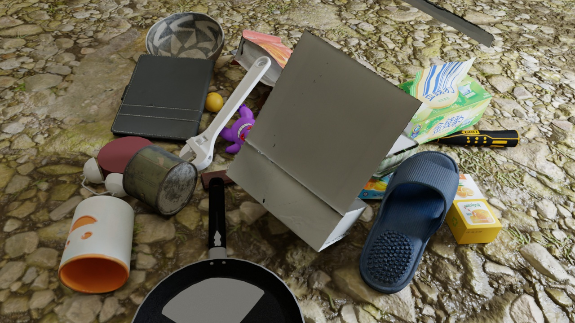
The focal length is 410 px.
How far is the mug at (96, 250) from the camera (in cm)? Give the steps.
Edge pixels: (96, 195), (96, 293)
True size ≈ 13.2 cm
Size in pixels = 293 − 195 = 98 px
Depth = focal length × true size / size in pixels = 410 × 13.2 / 98 = 55.2 cm
